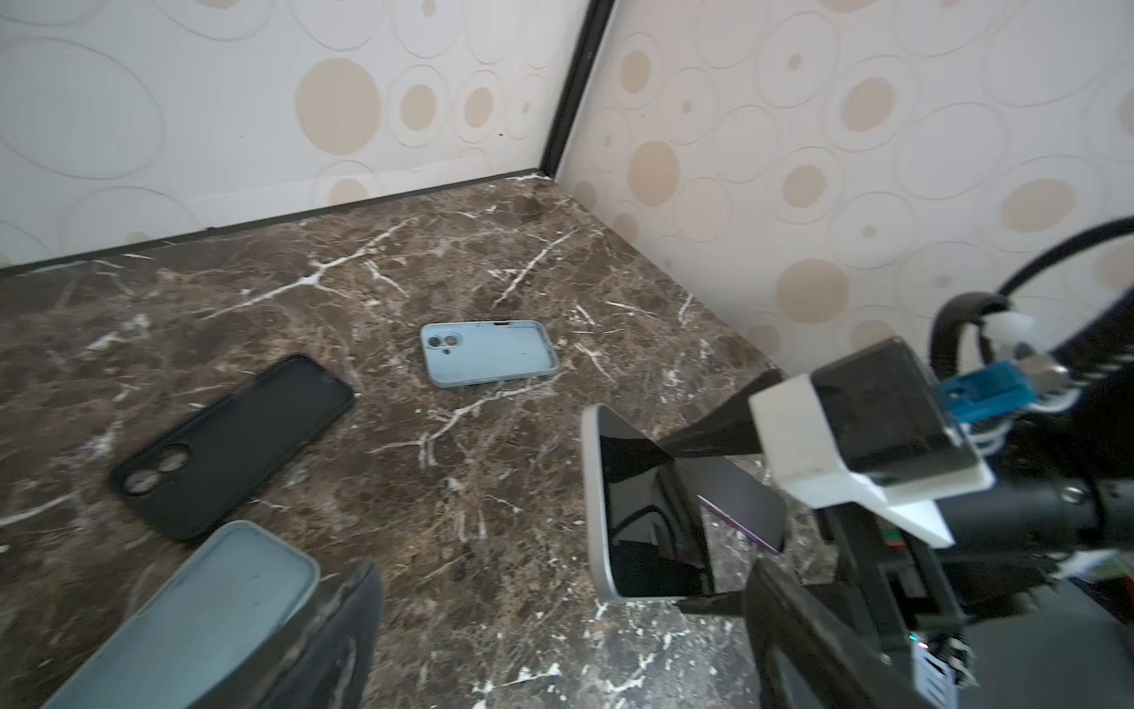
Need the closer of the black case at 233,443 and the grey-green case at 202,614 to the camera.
grey-green case
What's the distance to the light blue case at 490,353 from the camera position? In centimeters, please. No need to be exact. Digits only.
45
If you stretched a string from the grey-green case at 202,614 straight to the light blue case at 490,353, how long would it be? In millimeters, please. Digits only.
292
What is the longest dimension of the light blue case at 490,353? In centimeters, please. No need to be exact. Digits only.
15
